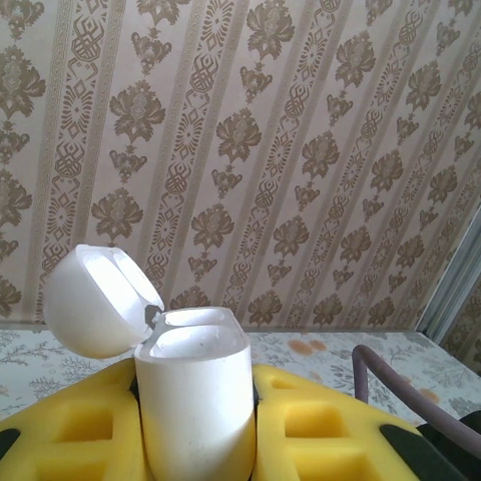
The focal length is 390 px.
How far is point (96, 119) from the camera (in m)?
0.46
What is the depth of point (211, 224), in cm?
57.6
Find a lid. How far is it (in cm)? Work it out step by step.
Position in the image: (100, 304)
Edges: (61, 260), (136, 347)
Size in the image = √((136 - 61)² + (347 - 260)²) = 115 px
Actual size ≈ 2.2 cm
Distance = focal length × actual size / size in the image = 390 × 2.2 / 115 = 7.5 cm
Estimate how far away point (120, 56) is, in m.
0.44
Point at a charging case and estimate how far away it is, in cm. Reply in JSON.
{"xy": [198, 431], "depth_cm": 6.7}
